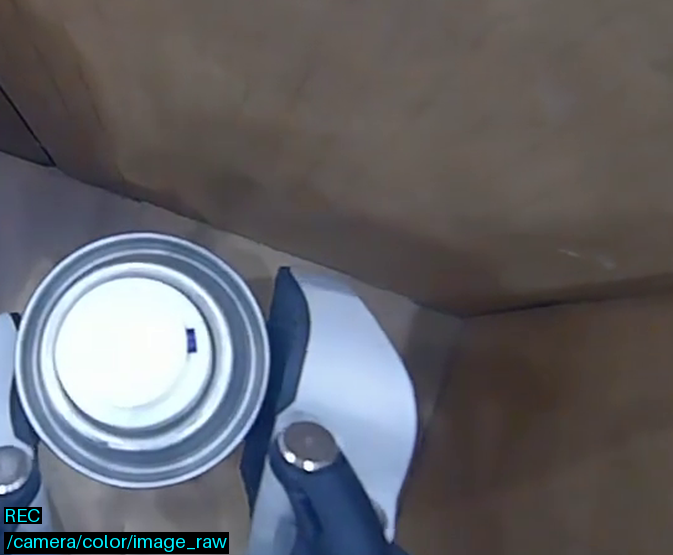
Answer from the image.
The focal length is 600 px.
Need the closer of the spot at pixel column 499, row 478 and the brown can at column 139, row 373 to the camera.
In the comparison between the spot at pixel column 499, row 478 and the brown can at column 139, row 373, the closer to the camera is the brown can at column 139, row 373.
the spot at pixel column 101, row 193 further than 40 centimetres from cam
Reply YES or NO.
NO.
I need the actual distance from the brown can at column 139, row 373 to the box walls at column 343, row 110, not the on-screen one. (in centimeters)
The estimated distance from the box walls at column 343, row 110 to the brown can at column 139, row 373 is 5.0 centimetres.
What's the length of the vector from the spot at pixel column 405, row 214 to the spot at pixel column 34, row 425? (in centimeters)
The estimated distance from the spot at pixel column 34, row 425 to the spot at pixel column 405, row 214 is 8.3 centimetres.
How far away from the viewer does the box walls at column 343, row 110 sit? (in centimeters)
The box walls at column 343, row 110 lie at roughly 9.3 centimetres from the camera.
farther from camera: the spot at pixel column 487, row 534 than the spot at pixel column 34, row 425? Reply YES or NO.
YES.
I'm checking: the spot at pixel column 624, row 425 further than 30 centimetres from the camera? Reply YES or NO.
NO.
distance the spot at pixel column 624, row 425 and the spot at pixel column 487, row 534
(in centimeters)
The actual distance between the spot at pixel column 624, row 425 and the spot at pixel column 487, row 534 is close to 4.7 centimetres.
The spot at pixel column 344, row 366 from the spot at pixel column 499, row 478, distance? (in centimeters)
The segment joining the spot at pixel column 344, row 366 and the spot at pixel column 499, row 478 has a length of 7.4 centimetres.
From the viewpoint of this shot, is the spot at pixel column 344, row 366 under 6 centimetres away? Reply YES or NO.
NO.
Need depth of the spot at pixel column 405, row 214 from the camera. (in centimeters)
By my estimate, the spot at pixel column 405, row 214 is 12.9 centimetres from the camera.
